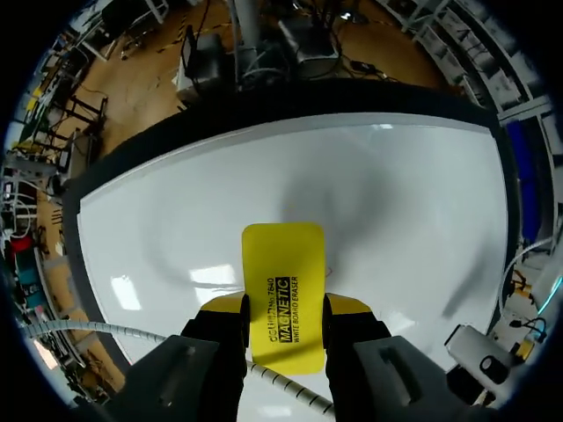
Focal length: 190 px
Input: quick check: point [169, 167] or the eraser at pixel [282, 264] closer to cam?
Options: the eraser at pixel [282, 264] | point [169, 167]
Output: the eraser at pixel [282, 264]
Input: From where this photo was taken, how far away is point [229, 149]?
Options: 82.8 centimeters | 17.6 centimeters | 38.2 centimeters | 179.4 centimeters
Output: 17.6 centimeters
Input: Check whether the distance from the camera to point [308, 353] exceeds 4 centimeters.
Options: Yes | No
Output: Yes
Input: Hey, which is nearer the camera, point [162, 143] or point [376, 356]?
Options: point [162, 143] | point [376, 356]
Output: point [376, 356]
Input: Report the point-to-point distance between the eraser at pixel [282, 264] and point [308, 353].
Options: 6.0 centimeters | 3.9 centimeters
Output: 6.0 centimeters
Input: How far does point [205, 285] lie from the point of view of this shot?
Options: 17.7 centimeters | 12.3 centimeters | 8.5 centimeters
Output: 17.7 centimeters
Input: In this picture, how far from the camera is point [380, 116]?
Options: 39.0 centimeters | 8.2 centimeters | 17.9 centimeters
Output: 17.9 centimeters
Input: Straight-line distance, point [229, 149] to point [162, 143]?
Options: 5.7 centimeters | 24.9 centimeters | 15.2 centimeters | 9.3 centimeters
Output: 9.3 centimeters
